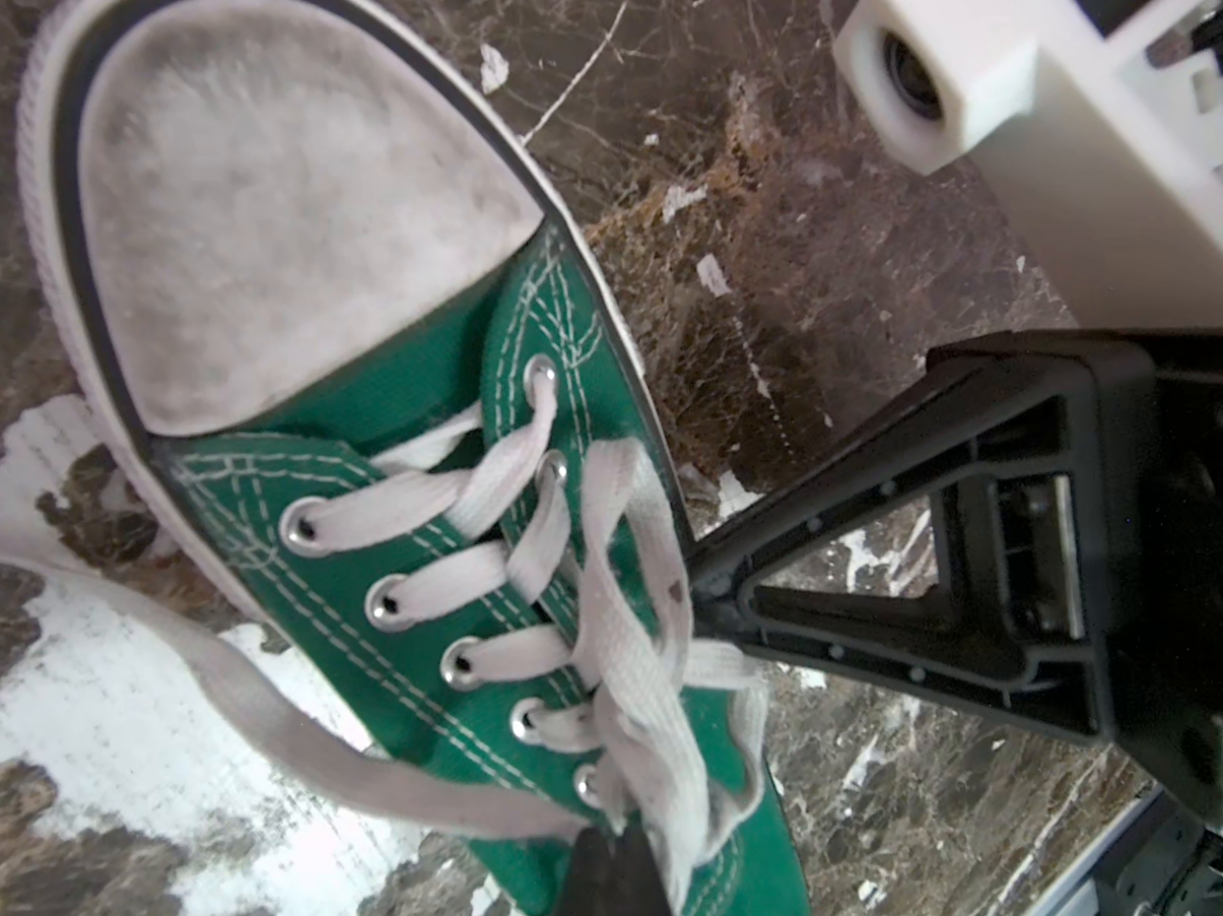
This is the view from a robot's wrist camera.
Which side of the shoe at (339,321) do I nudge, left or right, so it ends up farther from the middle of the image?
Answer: Right
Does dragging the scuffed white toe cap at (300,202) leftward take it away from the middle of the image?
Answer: Yes
